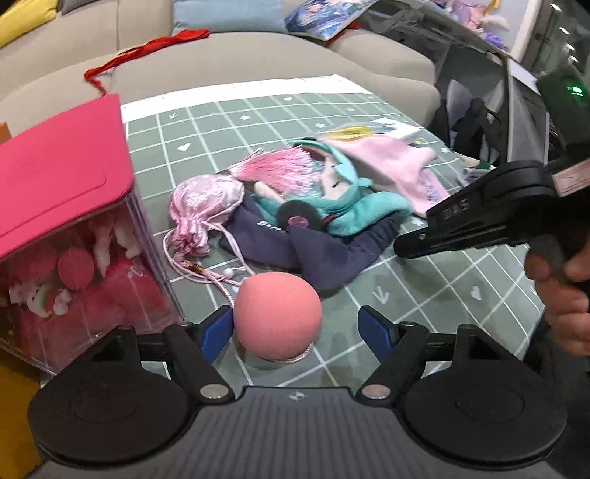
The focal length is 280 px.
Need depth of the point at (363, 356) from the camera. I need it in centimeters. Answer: About 16.9 centimeters.
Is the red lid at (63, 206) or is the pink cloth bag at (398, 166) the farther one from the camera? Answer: The pink cloth bag.
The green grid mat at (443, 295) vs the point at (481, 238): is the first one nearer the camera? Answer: Nope.
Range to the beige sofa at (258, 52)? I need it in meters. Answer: About 0.578 meters.
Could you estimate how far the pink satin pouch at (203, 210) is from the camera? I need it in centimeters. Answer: About 19.0 centimeters.
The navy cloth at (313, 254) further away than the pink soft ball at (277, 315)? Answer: Yep.
